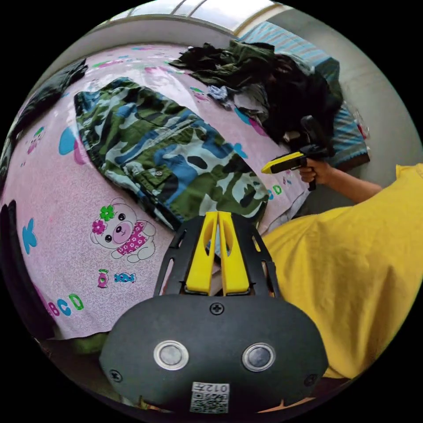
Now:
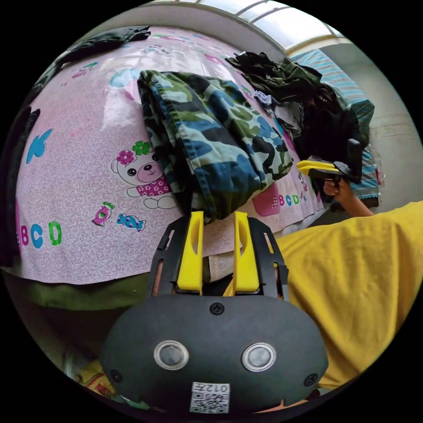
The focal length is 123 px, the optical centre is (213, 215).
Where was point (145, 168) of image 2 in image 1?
[116, 230]
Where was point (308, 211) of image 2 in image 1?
[296, 193]
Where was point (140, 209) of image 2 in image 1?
[127, 265]
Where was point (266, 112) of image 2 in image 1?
[224, 106]
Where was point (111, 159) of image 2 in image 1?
[88, 233]
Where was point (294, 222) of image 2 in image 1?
[281, 213]
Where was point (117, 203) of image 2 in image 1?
[108, 267]
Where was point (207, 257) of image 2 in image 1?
hidden
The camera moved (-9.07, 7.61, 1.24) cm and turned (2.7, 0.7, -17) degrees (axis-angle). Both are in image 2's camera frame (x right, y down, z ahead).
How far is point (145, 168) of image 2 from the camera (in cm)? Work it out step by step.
Same point in image 1: (116, 230)
Lens distortion: too large to triangulate
Estimated depth ≈ 22.1 cm
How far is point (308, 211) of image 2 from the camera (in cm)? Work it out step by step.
Same point in image 1: (296, 193)
Lens distortion: too large to triangulate
Estimated depth ≈ 62.8 cm
